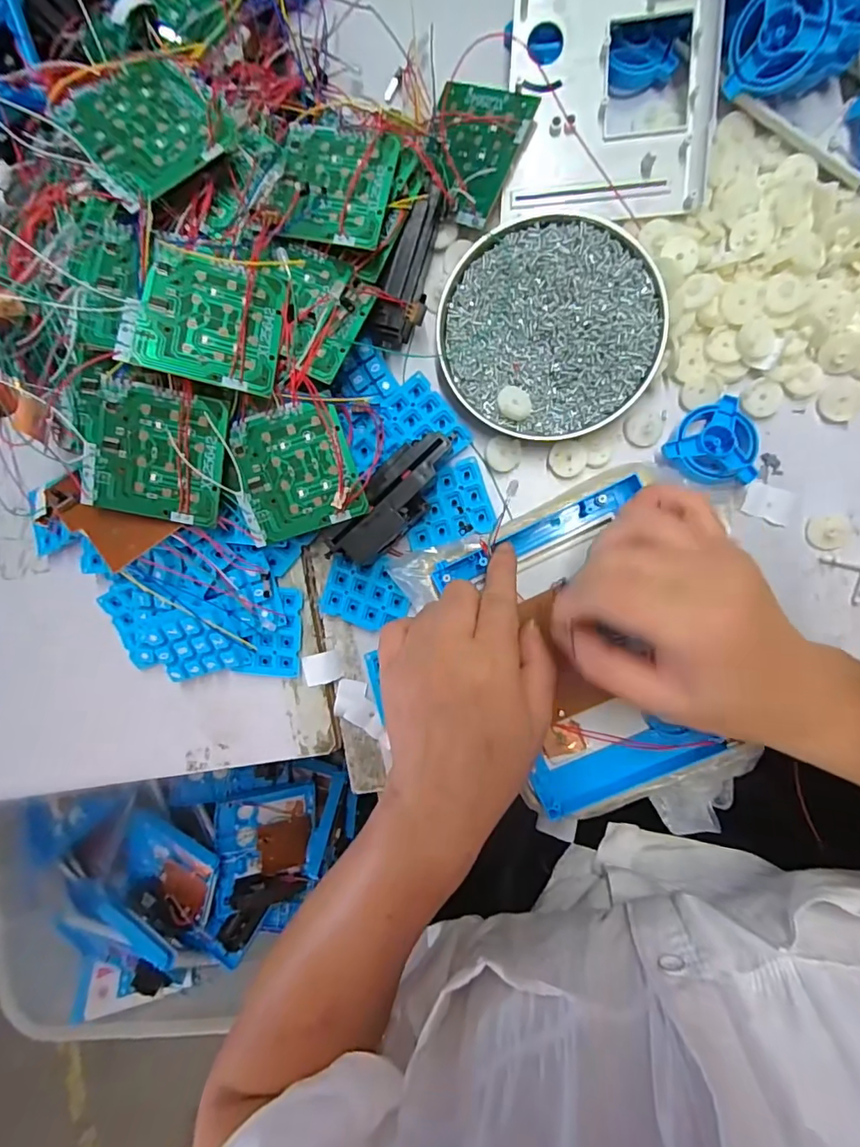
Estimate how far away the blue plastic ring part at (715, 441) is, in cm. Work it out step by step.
Endpoints: (660, 450), (759, 450)
Physical size ≈ 6.2 cm
Size in the image = 759 − 660 = 99 px
Focal length ≈ 500 px
Depth = focal length × physical size ÷ size in the image = 500 × 6.2 ÷ 99 = 31.3 cm
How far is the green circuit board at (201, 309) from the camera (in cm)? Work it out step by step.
Endpoints: (122, 315), (280, 350)
Physical size ≈ 8.5 cm
Size in the image = √((280 − 122)² + (350 − 315)²) = 162 px
Depth = focal length × physical size ÷ size in the image = 500 × 8.5 ÷ 162 = 26.2 cm
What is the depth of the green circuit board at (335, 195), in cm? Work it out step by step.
Endpoints: (344, 128), (321, 244)
Physical size ≈ 6.8 cm
Size in the image = √((344 − 321)² + (244 − 128)²) = 118 px
Depth = focal length × physical size ÷ size in the image = 500 × 6.8 ÷ 118 = 28.8 cm
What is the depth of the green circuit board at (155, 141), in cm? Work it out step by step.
Endpoints: (91, 172), (206, 87)
Physical size ≈ 7.6 cm
Size in the image = √((206 − 91)² + (172 − 87)²) = 143 px
Depth = focal length × physical size ÷ size in the image = 500 × 7.6 ÷ 143 = 26.6 cm
